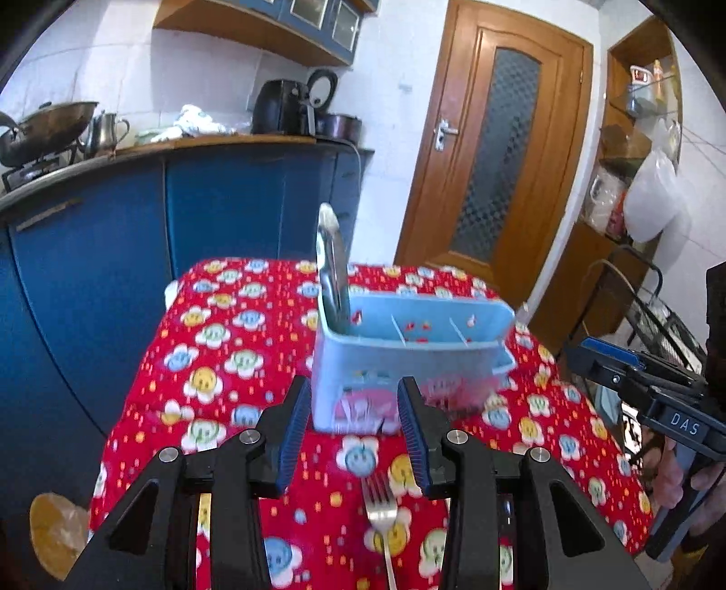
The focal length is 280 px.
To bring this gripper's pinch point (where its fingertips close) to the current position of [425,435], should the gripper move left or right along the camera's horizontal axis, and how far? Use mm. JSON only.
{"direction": "right", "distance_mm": 22}

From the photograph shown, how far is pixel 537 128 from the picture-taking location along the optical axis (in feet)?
3.274

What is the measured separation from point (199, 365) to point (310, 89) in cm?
148.3

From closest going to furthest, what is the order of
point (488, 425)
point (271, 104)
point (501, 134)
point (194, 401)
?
point (194, 401)
point (488, 425)
point (271, 104)
point (501, 134)

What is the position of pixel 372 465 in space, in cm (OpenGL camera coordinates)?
(1.3, -12.8, -20.7)

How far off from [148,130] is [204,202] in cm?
48.5

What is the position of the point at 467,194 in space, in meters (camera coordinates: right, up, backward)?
(0.596, 0.626, -1.333)

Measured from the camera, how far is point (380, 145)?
4.535 ft

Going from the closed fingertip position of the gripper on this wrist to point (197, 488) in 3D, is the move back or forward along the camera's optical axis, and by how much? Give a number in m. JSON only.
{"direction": "back", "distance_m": 0.070}

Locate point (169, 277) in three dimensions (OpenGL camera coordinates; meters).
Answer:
(-0.464, 0.084, -0.578)

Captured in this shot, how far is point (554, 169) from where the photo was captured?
3.497 feet

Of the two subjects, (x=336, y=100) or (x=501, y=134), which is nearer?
(x=501, y=134)

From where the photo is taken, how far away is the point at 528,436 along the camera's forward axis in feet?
0.802

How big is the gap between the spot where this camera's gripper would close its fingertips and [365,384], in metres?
0.070

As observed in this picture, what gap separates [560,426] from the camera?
10.07 inches

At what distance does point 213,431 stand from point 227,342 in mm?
116

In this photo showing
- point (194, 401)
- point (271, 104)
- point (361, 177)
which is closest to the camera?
point (194, 401)

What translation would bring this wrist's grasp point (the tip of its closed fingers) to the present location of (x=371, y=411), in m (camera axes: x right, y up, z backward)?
(0.012, -0.047, -0.087)

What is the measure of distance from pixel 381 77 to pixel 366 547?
1.798 m

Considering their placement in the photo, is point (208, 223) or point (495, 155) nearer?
point (208, 223)

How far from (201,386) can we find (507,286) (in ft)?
5.376

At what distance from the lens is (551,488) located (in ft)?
0.172

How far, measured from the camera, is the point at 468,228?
1.424 meters

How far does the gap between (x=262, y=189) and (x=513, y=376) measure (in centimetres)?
83.0

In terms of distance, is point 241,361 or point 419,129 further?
point 419,129

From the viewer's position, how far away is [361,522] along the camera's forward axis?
0.164m

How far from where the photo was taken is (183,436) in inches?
7.45
